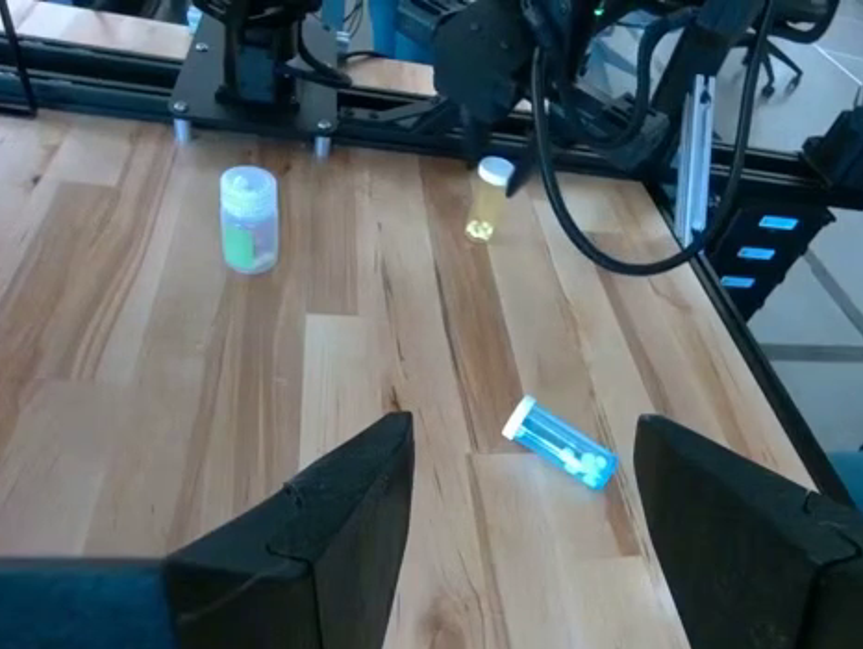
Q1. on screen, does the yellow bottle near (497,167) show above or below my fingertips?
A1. Above

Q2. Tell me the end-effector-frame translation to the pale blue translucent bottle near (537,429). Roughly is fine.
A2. Right: 20 millimeters / down: 105 millimeters / forward: 198 millimeters

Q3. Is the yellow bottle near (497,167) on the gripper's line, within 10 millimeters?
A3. No

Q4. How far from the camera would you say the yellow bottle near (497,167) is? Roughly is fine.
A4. 426 millimeters

